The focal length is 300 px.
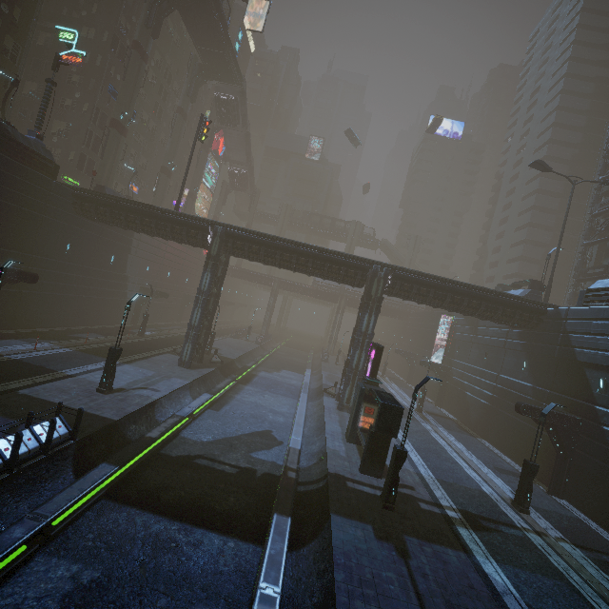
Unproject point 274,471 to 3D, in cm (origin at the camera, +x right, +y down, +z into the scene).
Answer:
(-149, 831, 1516)

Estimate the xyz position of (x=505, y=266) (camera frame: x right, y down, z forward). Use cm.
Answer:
(3697, -690, 5594)

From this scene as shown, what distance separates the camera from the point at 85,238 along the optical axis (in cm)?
2780

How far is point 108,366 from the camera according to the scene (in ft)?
53.6

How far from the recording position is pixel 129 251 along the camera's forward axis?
34312 mm

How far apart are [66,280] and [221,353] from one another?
15903 millimetres

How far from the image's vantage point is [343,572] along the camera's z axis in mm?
8766

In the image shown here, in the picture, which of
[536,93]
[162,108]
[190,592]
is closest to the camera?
[190,592]

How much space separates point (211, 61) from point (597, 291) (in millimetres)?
52479

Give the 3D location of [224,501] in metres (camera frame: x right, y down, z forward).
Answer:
(-3.18, 7.80, 12.03)

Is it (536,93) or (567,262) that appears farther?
(536,93)

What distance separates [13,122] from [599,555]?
59.8 m

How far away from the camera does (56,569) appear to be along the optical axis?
25.9 feet

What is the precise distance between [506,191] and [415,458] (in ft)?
213

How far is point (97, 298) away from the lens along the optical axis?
1230 inches

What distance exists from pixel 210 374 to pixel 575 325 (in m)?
27.2

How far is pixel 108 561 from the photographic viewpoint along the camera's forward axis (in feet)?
27.7

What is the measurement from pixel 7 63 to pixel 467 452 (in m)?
51.9

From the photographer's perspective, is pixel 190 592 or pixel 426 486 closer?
pixel 190 592

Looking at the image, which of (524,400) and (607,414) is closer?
(607,414)

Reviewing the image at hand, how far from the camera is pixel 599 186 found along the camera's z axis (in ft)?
120

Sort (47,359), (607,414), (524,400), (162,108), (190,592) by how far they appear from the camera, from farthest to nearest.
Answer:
1. (162,108)
2. (524,400)
3. (47,359)
4. (607,414)
5. (190,592)

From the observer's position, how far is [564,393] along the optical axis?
2042 centimetres
